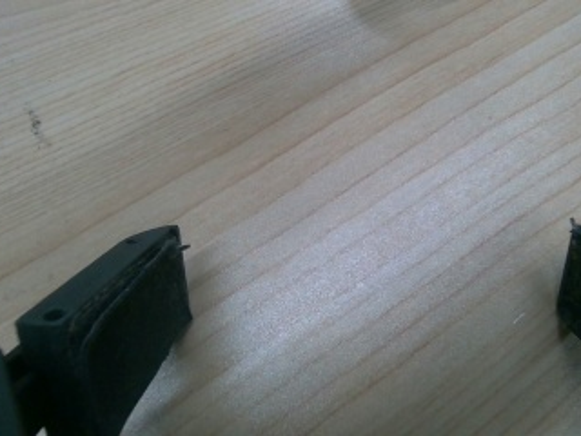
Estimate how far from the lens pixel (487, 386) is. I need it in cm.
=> about 8.5cm
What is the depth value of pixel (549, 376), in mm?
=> about 84mm
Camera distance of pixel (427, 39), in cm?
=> about 12.4cm
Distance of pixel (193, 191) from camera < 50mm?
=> no
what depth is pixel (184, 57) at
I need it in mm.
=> about 129mm
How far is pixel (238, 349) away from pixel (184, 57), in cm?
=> about 9.2cm
